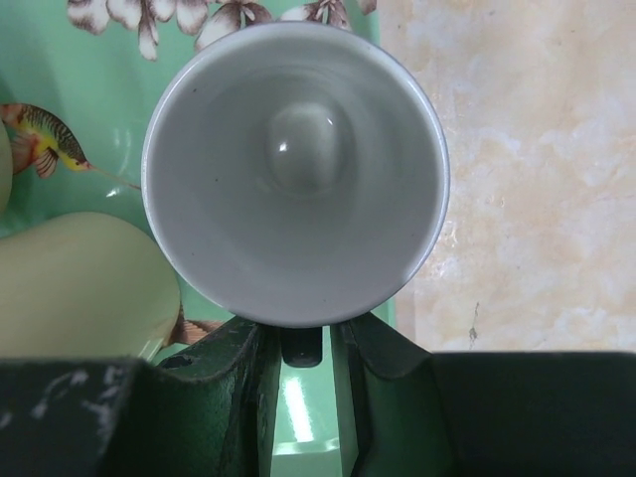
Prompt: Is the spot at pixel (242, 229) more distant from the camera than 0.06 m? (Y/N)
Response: Y.

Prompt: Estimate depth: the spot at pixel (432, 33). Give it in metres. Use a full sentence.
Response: From the viewpoint of this photo, the spot at pixel (432, 33) is 0.158 m away.

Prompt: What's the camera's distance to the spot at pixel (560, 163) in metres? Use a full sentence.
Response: From the lens, the spot at pixel (560, 163) is about 0.172 m away.

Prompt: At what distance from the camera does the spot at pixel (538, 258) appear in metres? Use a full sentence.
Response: The spot at pixel (538, 258) lies at roughly 0.186 m from the camera.

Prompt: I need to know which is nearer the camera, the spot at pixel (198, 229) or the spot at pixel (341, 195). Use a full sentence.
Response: Between the spot at pixel (198, 229) and the spot at pixel (341, 195), the lens is nearest to the spot at pixel (198, 229).

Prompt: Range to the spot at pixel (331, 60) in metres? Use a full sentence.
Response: The camera sees the spot at pixel (331, 60) at a depth of 0.099 m.

